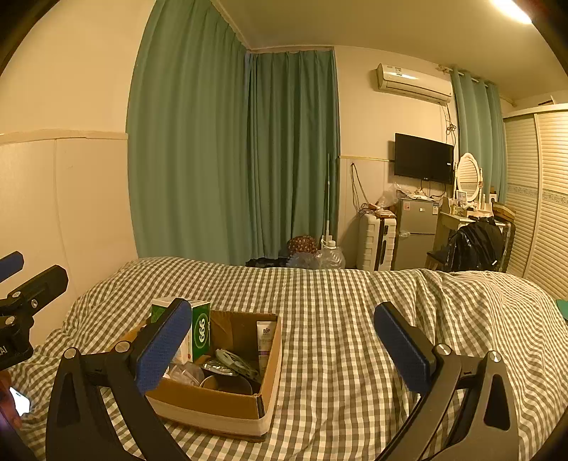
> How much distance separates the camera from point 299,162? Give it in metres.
2.142 metres.
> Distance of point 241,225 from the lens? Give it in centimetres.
208.0 centimetres.
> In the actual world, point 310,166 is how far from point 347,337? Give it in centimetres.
202.8 centimetres.
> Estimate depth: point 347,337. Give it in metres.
0.394 metres.
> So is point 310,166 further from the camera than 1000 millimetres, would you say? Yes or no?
Yes.
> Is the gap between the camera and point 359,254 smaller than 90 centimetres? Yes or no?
No.
